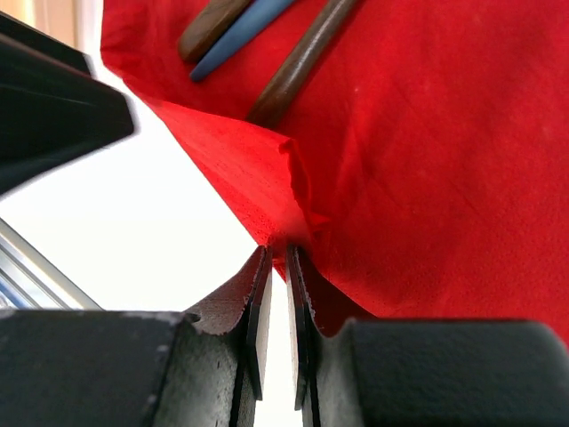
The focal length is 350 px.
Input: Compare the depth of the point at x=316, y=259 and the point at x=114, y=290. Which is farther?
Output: point at x=114, y=290
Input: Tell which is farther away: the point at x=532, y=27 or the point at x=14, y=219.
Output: point at x=14, y=219
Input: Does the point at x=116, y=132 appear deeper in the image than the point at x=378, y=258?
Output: No.
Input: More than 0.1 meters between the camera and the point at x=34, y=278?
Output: Yes.
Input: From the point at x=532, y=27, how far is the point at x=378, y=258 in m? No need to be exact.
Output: 0.08
